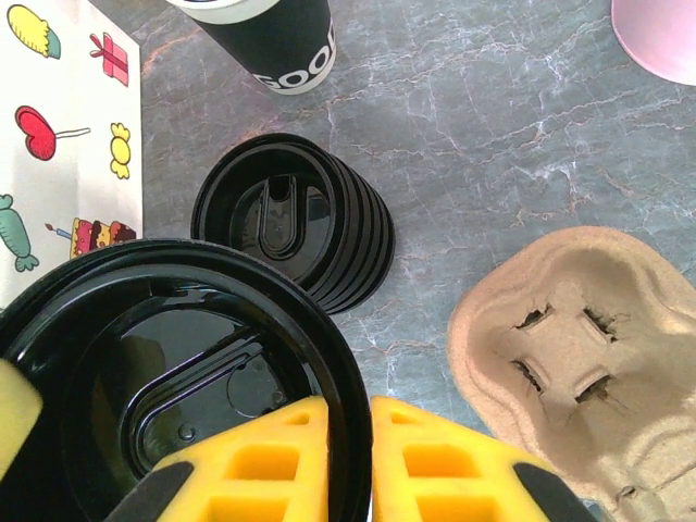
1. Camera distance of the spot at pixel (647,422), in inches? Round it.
The distance between the lens and the spot at pixel (647,422) is 7 in.
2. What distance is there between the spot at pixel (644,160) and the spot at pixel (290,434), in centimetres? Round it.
A straight line from the spot at pixel (644,160) to the spot at pixel (290,434) would be 27 cm long.
